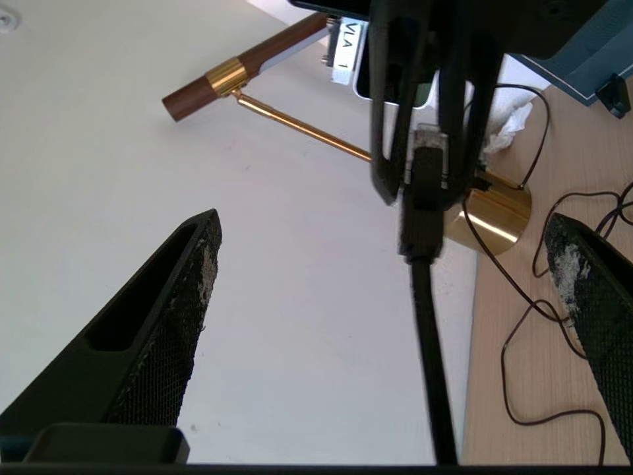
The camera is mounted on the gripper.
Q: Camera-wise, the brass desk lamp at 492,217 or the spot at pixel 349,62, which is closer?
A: The spot at pixel 349,62.
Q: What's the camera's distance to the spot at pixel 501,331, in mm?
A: About 547 mm.
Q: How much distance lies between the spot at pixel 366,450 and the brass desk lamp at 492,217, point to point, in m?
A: About 0.341 m.
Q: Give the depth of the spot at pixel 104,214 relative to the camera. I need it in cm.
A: About 52.1 cm.
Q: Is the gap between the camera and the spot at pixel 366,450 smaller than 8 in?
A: No.
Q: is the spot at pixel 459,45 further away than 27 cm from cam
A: No.
